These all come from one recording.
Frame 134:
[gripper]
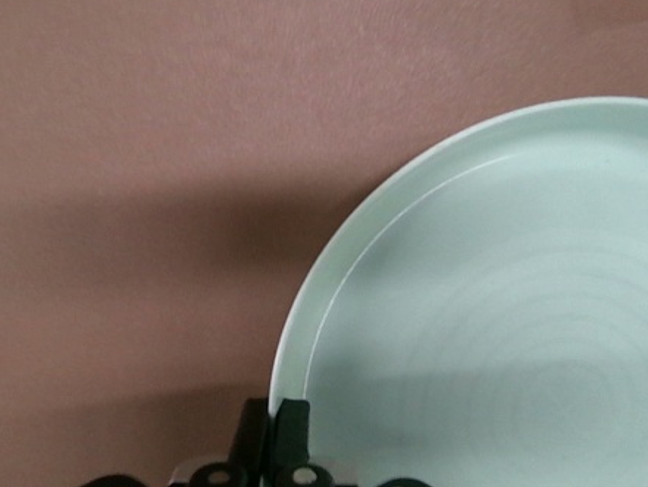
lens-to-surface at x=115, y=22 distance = 6.3 in
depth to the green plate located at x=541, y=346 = 6.8 in
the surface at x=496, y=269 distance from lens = 6.5 in
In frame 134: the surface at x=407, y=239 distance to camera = 6.4 in
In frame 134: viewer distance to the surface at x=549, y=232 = 6.4 in
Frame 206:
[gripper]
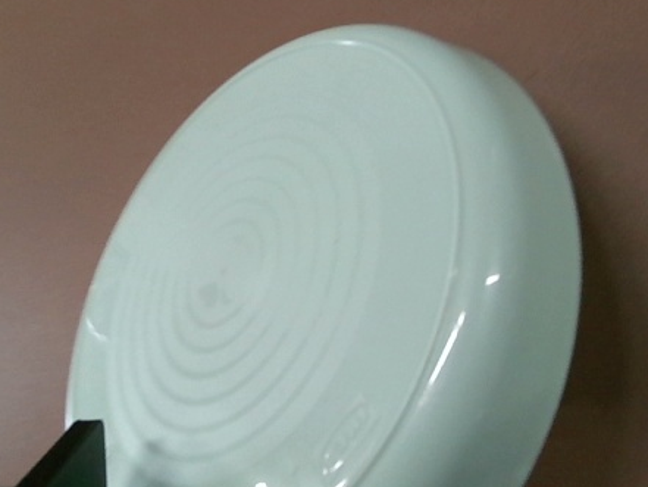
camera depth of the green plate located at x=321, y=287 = 5.3 in
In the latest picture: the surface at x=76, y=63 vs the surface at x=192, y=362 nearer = the surface at x=192, y=362
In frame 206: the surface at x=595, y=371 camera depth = 6.0 in
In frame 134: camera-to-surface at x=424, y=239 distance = 6.4 in
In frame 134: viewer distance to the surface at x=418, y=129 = 6.5 in
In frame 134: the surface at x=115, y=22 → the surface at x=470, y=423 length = 6.2 in
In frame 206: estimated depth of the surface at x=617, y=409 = 5.8 in
